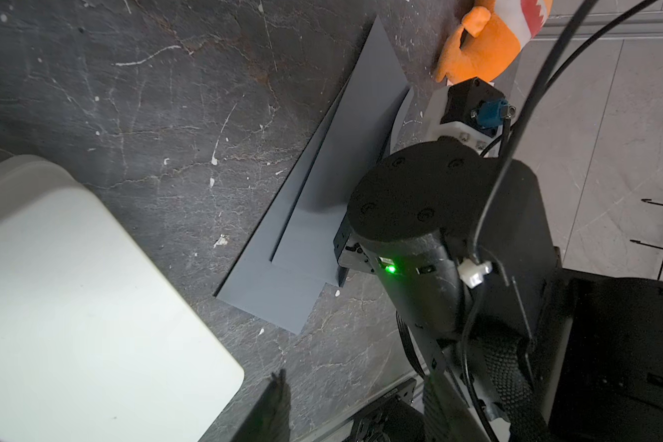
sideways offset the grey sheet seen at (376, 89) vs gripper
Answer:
right: 0.7 in
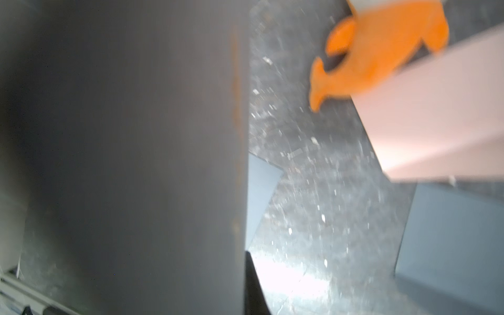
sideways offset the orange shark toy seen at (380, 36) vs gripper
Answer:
right: 6.0 in
